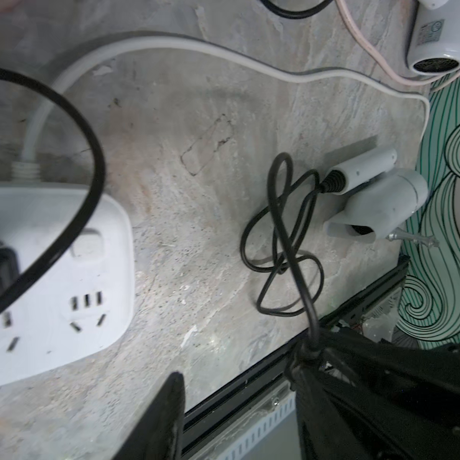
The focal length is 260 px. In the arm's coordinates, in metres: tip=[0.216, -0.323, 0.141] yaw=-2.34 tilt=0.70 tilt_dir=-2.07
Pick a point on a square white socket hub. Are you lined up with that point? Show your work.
Square white socket hub: at (72, 315)
Spot straight below the gripper: (128, 264)
Error right in the picture ≈ -0.040 m
Error up in the picture ≈ -0.009 m
Picture right, in the arm's axes = (cos(yaw), sin(yaw)) = (cos(-2.34), sin(-2.34)) = (-0.696, -0.718)
Picture up, in the arm's axes = (-sin(yaw), cos(yaw)) = (0.718, -0.696)
Move = error right · picture right + error up · picture up = -0.040 · (-0.696, -0.718) + (-0.009) · (0.718, -0.696) = (0.021, 0.035) m
New position = tip + move = (0.216, -0.323) + (0.021, 0.035) = (0.237, -0.288) m
Length of the move = √(0.021² + 0.035²) = 0.041 m
Lined up (within 0.02 m)? 0.041 ≥ 0.02, so no
